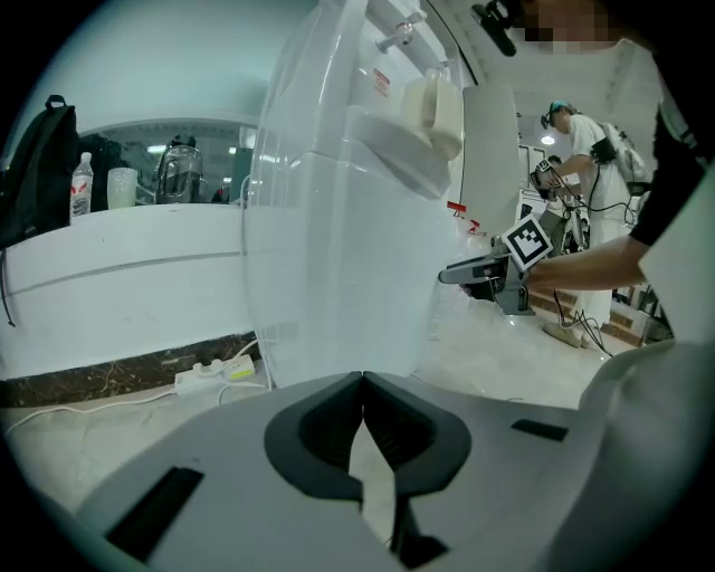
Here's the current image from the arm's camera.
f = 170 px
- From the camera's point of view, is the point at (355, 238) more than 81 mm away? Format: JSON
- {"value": true}
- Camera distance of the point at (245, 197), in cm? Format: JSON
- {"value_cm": 29.0}
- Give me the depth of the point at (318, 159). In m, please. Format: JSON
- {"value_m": 0.109}
